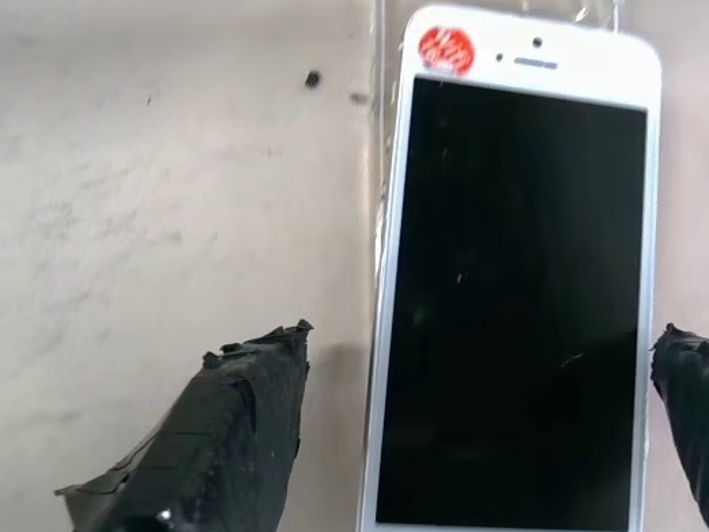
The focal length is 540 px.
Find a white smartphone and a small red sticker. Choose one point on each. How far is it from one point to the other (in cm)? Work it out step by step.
White smartphone: pixel (516, 310), depth ≈ 10.5 cm
Small red sticker: pixel (444, 49), depth ≈ 10.6 cm
Offset in the image plane ≈ 5.4 cm
Depth offset = 10.6 - 10.5 = 0.1 cm
Distance = √(offset in the image plane² + depth offset²) = √(5.4² + 0.1²) = 5.4 cm
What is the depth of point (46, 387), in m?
0.105
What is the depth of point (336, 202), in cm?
11.6
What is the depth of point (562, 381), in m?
0.104
